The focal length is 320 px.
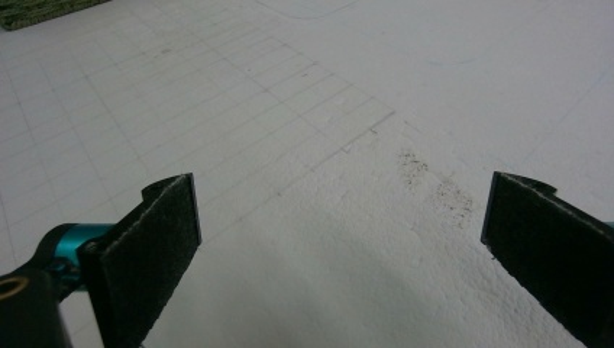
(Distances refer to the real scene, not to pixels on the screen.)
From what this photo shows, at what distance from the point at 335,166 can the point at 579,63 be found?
206 millimetres

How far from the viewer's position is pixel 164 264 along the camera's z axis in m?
0.08

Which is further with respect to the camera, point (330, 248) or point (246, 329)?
point (330, 248)

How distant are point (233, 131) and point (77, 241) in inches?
5.53

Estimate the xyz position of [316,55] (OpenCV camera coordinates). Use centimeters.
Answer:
(0.8, -9.5, 25.3)

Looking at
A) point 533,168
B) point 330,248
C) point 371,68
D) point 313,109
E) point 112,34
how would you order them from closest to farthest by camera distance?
point 330,248
point 533,168
point 313,109
point 371,68
point 112,34

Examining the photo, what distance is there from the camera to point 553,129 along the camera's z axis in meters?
0.19

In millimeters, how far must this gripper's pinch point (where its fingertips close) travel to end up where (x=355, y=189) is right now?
59

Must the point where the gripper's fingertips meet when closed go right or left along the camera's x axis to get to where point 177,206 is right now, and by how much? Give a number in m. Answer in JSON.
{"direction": "left", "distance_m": 0.043}

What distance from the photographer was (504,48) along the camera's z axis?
246 mm

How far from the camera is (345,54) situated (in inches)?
9.92

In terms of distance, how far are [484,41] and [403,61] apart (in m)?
0.07

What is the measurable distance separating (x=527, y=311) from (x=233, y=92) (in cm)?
21.0

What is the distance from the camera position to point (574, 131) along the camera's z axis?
0.19 meters

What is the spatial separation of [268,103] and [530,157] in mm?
163

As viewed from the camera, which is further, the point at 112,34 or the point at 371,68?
the point at 112,34

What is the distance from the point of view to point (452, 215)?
0.16 meters

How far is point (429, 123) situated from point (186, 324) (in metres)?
0.17

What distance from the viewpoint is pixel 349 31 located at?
0.28 m

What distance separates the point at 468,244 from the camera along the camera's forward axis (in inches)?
5.73

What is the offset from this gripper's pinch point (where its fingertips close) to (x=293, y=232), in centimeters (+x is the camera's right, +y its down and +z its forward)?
(-1.5, 2.2, 4.2)

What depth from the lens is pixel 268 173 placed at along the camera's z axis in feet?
0.59

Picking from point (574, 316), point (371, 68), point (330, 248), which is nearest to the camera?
point (574, 316)

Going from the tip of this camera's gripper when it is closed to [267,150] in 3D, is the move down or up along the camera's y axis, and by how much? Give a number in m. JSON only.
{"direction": "up", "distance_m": 0.021}

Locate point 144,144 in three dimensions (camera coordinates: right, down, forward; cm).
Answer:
(-10.3, -1.9, 19.9)

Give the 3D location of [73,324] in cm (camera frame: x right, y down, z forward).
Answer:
(-9.8, 6.3, 13.1)

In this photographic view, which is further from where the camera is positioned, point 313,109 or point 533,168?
point 313,109
